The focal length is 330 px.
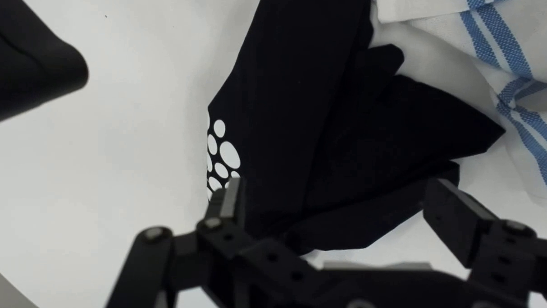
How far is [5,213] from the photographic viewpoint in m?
0.509

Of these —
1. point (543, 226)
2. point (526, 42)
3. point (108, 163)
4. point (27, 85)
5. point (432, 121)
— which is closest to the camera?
point (27, 85)

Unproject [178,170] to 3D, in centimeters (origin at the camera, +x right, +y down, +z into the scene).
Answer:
(-11.5, 2.0, 40.1)

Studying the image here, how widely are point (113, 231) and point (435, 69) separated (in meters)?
0.452

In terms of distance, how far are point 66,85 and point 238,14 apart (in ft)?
0.625

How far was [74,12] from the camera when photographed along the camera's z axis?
0.342 meters

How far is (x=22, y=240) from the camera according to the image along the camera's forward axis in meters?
0.528

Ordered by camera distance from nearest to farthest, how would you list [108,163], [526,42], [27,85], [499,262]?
[499,262]
[27,85]
[526,42]
[108,163]

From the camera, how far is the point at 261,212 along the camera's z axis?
1.166ft

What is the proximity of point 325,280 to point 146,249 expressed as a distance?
0.055m

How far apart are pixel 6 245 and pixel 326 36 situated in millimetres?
608

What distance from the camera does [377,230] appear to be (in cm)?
32.8

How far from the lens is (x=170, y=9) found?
12.69 inches

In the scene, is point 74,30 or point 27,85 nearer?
point 27,85

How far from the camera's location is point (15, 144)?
1.451ft

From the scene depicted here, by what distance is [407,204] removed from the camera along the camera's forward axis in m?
0.310

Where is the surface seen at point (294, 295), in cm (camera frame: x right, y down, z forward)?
(0.5, 3.4, 8.0)

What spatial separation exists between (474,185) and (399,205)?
8.4 centimetres

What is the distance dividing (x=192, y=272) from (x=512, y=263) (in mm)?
96

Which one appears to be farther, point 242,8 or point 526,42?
point 242,8

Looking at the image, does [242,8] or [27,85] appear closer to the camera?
[27,85]

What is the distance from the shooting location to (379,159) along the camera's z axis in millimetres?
308

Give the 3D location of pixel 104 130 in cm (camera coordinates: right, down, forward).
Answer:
(-20.4, -2.9, 39.8)
